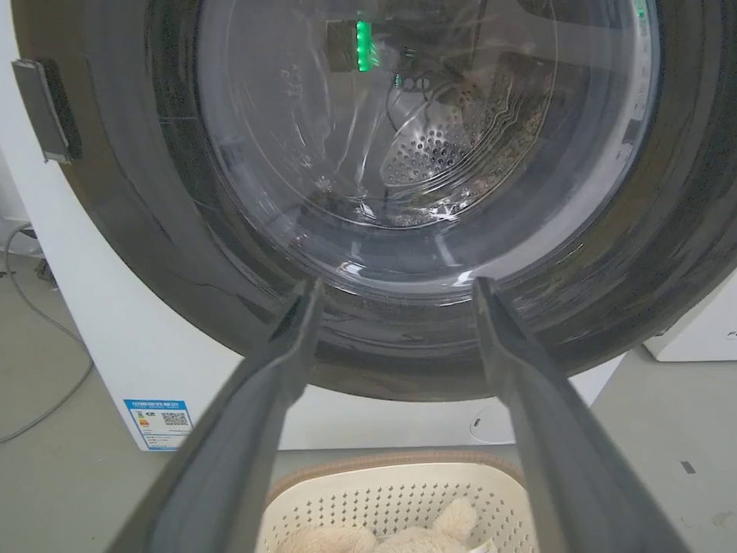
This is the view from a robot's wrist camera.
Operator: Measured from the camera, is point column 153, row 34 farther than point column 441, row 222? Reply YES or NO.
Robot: NO
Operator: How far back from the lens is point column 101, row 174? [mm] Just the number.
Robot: 266
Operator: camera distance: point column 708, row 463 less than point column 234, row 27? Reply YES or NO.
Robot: NO
